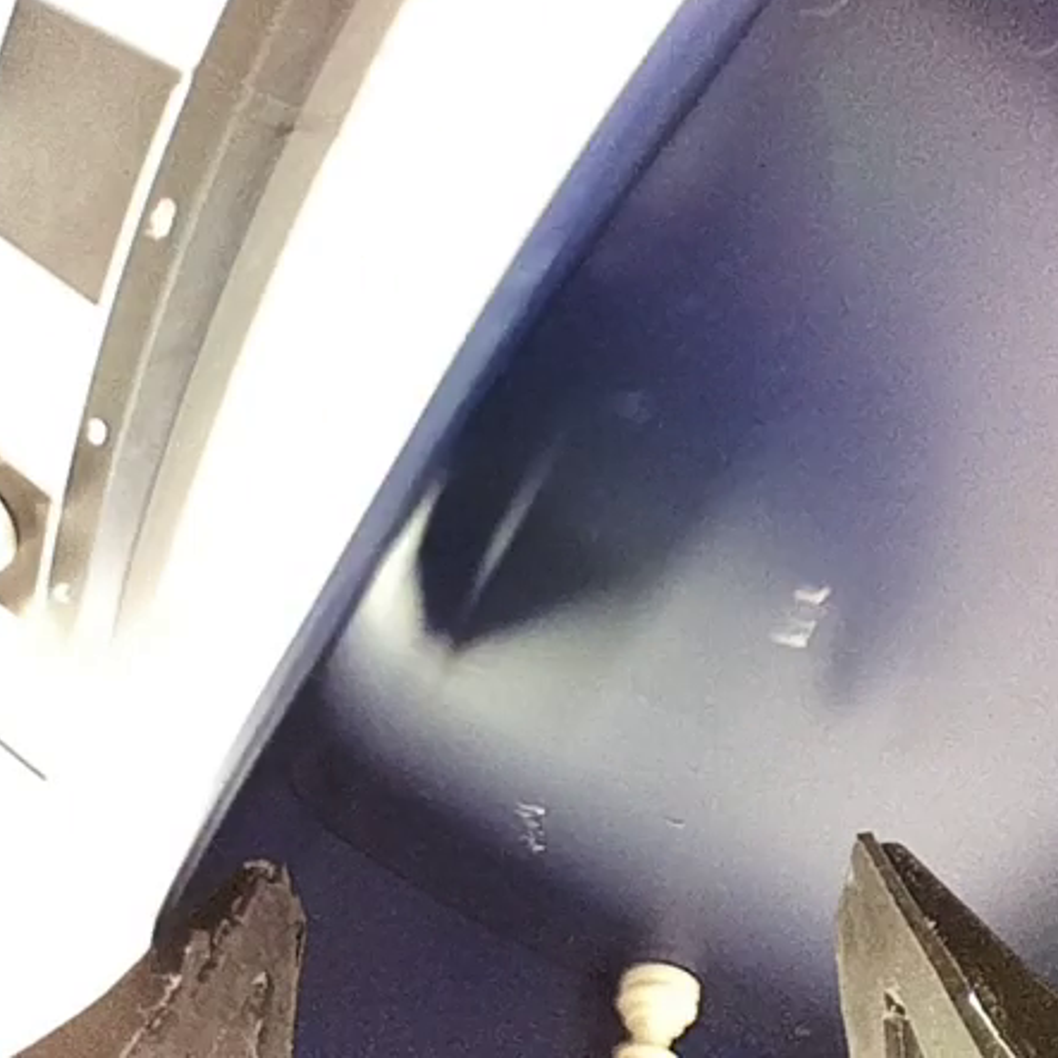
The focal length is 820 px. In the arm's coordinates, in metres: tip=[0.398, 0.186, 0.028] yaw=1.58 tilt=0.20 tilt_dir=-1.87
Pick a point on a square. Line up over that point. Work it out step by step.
Square: pixel (77, 101)
Where the gripper would land: (603, 758)
Error right in the picture ≈ -0.061 m
Error up in the picture ≈ 0.097 m
Picture right, in the arm's axes = (cos(yaw), sin(yaw)) = (cos(1.58), sin(1.58)) = (-0.009, 1.000)
Picture up, in the arm's axes = (-sin(yaw), cos(yaw)) = (-1.000, -0.009)
Move = error right × picture right + error up × picture up = -0.061 × (-0.009, 1.000) + 0.097 × (-1.000, -0.009) = (-0.096, -0.062) m
Goal = tip + move = (0.398, 0.186) + (-0.096, -0.062) = (0.302, 0.124) m
Distance to move = √((-0.096)² + (-0.062)²) = 0.114 m
Lined up before moving (within 0.02 m)? 0.114 ≥ 0.02, so no
